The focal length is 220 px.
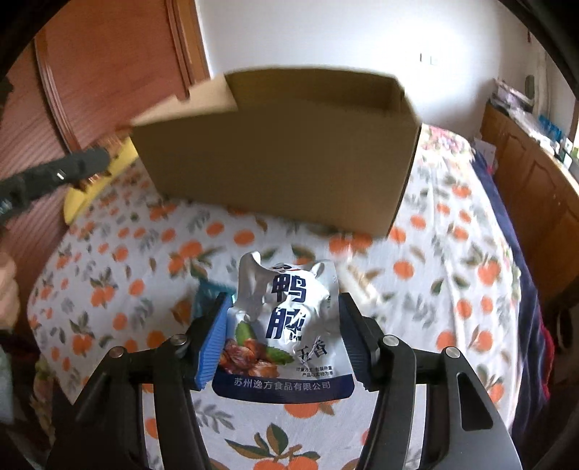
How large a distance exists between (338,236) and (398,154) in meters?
0.102

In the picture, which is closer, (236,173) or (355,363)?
(355,363)

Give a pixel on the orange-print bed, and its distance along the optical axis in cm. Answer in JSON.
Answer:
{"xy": [452, 253], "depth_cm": 18.3}

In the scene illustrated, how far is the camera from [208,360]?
7.4 centimetres

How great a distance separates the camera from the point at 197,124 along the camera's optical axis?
164mm

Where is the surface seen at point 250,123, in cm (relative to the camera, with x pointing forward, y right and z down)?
(15.1, -2.5, -8.7)

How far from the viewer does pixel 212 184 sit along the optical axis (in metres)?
0.226

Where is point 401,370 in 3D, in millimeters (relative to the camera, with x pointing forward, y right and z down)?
(57, 39, 43)

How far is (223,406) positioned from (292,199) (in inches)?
7.28

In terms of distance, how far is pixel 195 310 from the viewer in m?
0.164

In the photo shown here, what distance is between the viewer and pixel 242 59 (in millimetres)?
1472

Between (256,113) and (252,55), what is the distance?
199.2cm

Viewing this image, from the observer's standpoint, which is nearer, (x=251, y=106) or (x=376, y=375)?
(x=376, y=375)

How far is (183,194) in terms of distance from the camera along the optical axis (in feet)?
0.857

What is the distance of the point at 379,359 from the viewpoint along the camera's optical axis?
0.068 metres

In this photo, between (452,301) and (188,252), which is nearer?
(452,301)

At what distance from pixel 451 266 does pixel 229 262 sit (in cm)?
21.9

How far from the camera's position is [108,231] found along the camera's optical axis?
0.838 ft

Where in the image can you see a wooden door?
(109, 72)
